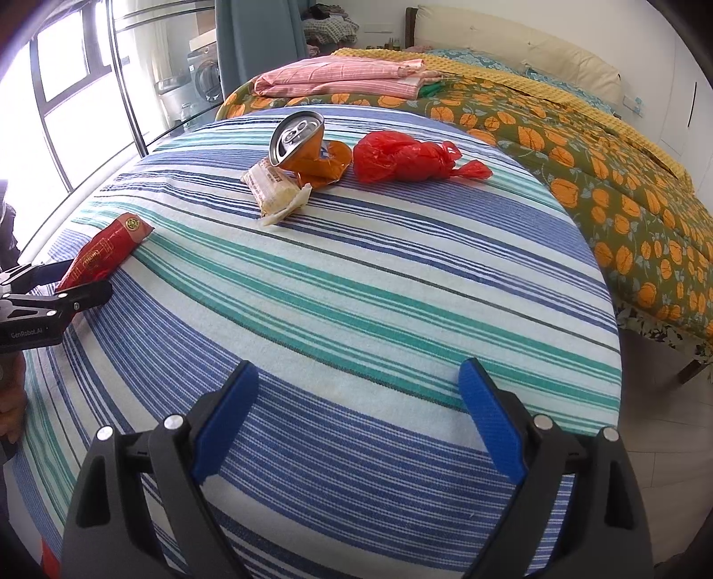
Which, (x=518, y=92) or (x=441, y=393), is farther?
(x=518, y=92)

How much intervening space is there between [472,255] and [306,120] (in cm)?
15.9

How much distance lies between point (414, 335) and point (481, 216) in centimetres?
11.9

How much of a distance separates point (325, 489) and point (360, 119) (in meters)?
0.41

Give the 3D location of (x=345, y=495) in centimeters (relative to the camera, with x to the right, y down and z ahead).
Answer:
(-0.4, 7.7, 8.4)

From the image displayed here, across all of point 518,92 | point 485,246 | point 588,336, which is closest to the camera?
point 588,336

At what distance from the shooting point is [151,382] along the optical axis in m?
0.11

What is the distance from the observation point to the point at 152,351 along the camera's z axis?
0.12m

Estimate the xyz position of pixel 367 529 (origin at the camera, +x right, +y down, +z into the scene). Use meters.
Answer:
(0.004, 0.088, 0.075)

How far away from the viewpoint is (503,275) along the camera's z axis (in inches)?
5.92

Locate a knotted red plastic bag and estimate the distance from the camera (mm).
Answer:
[410, 155], 192 mm

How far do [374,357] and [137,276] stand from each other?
0.593 ft

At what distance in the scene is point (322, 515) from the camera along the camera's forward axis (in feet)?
0.26

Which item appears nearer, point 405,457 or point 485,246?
point 405,457

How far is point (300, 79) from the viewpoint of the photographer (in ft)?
1.34

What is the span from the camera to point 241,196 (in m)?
0.21

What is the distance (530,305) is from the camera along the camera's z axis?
0.447 ft

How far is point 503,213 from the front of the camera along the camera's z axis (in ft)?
0.63
